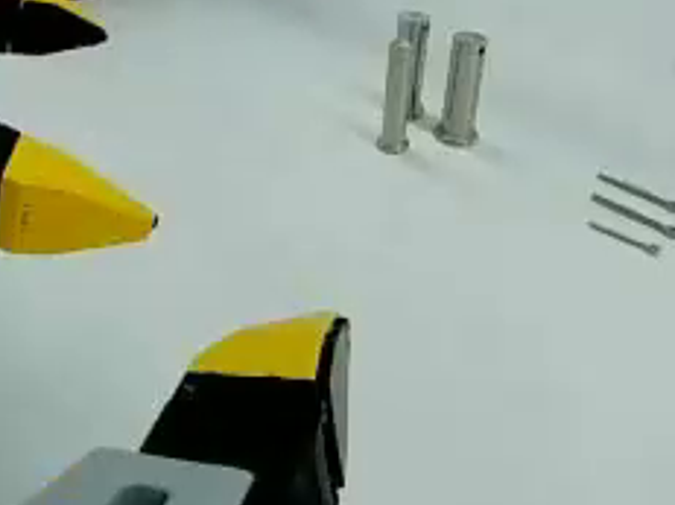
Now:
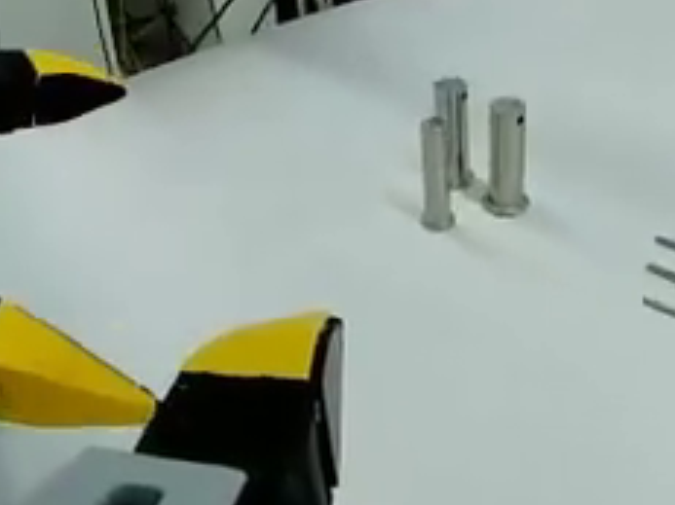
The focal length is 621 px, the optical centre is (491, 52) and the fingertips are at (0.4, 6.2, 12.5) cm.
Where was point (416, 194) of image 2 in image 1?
[373, 119]
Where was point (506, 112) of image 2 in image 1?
[469, 43]
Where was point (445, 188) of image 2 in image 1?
[403, 114]
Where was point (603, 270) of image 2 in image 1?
[549, 197]
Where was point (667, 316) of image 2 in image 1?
[609, 238]
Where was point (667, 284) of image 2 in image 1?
[609, 213]
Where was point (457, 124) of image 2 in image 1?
[417, 54]
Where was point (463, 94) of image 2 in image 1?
[425, 27]
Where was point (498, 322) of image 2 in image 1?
[457, 235]
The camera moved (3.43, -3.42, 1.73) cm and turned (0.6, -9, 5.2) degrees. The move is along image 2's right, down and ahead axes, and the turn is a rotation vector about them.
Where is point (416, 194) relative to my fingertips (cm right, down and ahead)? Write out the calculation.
Same point in image 1: (373, 119)
Lens distortion: small
Corrected for the turn = (373, 119) rotated by (-0.6, 9, -5.2) degrees = (478, 130)
Parallax in y = 130 - 194 = -64 px
Pixels from centre = 130 - 52 = 78 px
Depth = (focal length · move down - pixels from centre · move ahead) / parallax = (621 · (-3.42) - 78 · 1.73) / (-64) = (-2123.82 - 134.94) / (-64) = -2258.76 / (-64) = 35.3 cm
Right of the camera ≈ -4.3 cm
Down from the camera ≈ 8.3 cm
Offset = (right, down, depth) - fingertips = (-4.3, 8.3, 35.3) - (0.4, 6.2, 12.5) = (-4.7, 2.1, 22.8) cm
Would closing now pinch that exact spot? no
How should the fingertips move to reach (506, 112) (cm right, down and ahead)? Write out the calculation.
Same point in image 1: (469, 43)
Lens distortion: small
Corrected for the turn = (469, 43) rotated by (-0.6, 9, -5.2) degrees = (566, 47)
Parallax in y = 47 - 112 = -65 px
Pixels from centre = 47 - 52 = -5 px
Depth = (focal length · move down - pixels from centre · move ahead) / parallax = (621 · (-3.42) - (-5) · 1.73) / (-65) = (-2123.82 - (-8.65)) / (-65) = -2115.17 / (-65) = 32.5 cm
Right of the camera = (x - centre x) · depth / focal length = (506 - 491) · 32.5 / 621 = 0.8 cm
Down from the camera = (y - centre y) · depth / focal length = (112 - 52) · 32.5 / 621 = 3.1 cm
Offset = (right, down, depth) - fingertips = (0.8, 3.1, 32.5) - (0.4, 6.2, 12.5) = (0.4, -3.1, 20.0) cm
Would closing now pinch that exact spot? no
